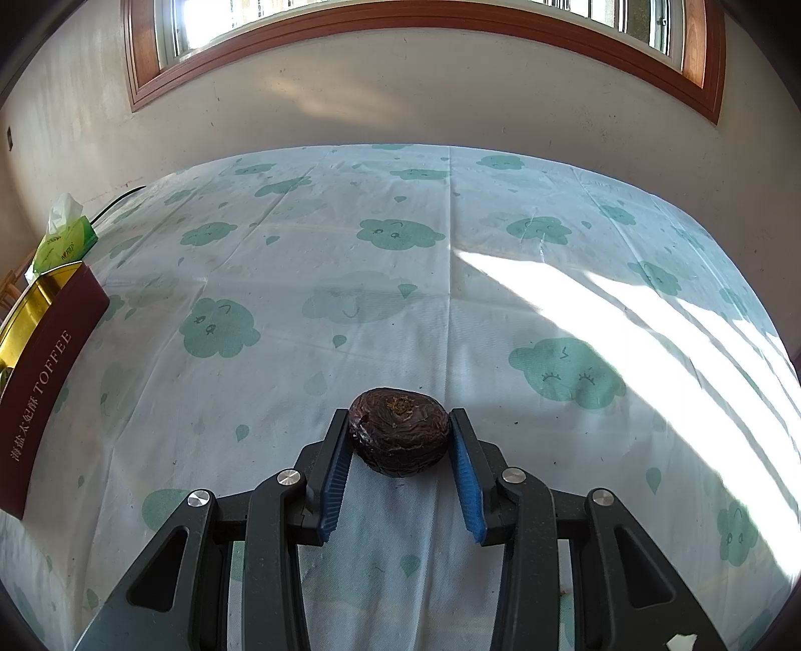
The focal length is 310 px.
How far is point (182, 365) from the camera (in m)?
0.148
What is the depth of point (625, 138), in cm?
40.3
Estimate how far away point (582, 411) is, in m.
0.128
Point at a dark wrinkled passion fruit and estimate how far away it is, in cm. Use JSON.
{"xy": [397, 438], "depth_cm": 9.9}
